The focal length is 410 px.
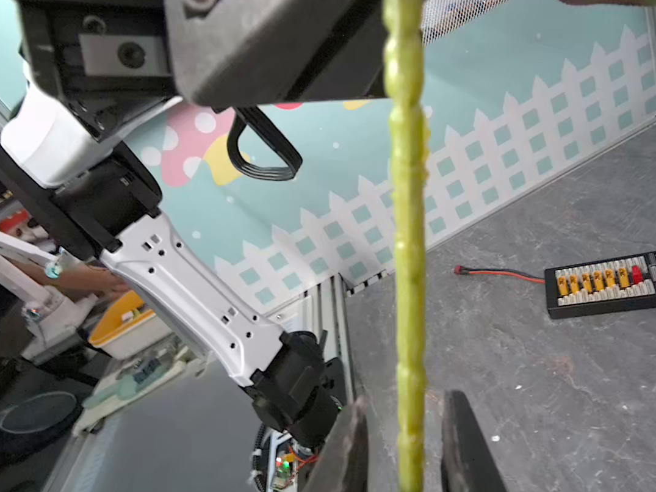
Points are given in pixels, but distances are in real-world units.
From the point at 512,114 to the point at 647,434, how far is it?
525mm

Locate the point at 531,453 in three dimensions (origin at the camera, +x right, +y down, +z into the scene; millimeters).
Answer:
(207, 194, 405)

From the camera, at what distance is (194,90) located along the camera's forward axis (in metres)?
0.093

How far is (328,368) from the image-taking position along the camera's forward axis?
0.654 metres

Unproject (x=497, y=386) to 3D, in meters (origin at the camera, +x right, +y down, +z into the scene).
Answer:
(0.203, 0.154, 0.477)

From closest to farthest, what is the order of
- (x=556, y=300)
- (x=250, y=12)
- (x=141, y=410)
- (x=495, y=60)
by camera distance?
1. (x=250, y=12)
2. (x=556, y=300)
3. (x=495, y=60)
4. (x=141, y=410)

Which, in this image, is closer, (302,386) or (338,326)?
(302,386)

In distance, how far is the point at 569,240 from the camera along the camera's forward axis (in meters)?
0.563

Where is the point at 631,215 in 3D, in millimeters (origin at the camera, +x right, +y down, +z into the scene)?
(442, -40, 529)

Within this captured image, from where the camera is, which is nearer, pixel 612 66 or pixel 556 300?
pixel 556 300

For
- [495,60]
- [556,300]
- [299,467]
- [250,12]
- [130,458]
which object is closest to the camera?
[250,12]

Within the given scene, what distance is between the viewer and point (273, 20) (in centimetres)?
7.5

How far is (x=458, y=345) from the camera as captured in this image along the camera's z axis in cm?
54.9

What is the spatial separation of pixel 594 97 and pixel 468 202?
0.304m

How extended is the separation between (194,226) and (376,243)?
0.331 meters

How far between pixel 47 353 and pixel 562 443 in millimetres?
1344

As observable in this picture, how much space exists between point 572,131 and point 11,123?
81.7 centimetres

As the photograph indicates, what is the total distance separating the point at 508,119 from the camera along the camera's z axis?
705 mm

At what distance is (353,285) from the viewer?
0.852 metres

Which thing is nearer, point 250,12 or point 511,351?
point 250,12

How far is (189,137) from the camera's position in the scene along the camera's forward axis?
0.704 metres

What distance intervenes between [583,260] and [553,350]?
0.472ft

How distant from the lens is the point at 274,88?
9.4 cm
